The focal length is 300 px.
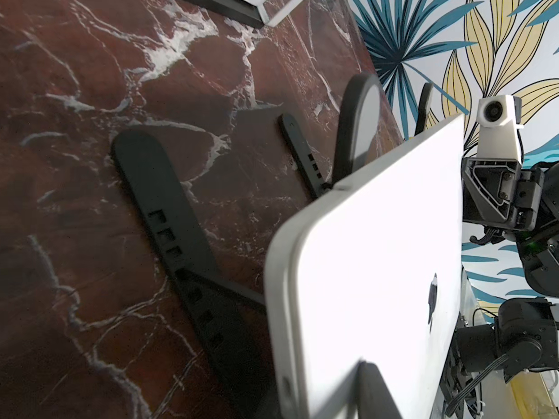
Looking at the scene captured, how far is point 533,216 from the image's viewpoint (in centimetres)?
27.9

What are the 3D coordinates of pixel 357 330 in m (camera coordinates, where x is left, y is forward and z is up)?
(-0.023, 0.086, -0.033)

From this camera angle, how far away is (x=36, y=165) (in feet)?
0.511

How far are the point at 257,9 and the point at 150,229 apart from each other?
259 millimetres

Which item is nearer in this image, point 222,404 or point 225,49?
point 222,404

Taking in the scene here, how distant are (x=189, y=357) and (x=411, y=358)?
4.66 inches

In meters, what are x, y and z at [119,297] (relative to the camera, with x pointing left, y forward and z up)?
(0.076, 0.162, -0.040)

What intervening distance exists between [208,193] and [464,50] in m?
0.677

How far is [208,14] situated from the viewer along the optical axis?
28.2cm

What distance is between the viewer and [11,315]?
0.441 feet

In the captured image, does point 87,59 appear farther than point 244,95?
No

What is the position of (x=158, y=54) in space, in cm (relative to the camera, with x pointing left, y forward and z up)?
(8.2, 22.7, 10.2)

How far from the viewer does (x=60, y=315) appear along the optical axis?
144 mm

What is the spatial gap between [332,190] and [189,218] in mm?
132

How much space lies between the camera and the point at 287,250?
61 mm

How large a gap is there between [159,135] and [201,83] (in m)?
0.066

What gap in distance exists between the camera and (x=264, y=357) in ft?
0.677

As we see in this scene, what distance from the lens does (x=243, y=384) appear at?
18.9 centimetres

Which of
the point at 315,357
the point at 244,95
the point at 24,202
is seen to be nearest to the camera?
the point at 315,357

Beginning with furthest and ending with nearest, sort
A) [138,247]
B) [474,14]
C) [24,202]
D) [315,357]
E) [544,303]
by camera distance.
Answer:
[474,14] → [544,303] → [138,247] → [24,202] → [315,357]

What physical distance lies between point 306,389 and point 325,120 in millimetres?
363

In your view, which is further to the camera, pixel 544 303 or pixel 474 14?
pixel 474 14

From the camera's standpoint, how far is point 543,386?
2.263ft
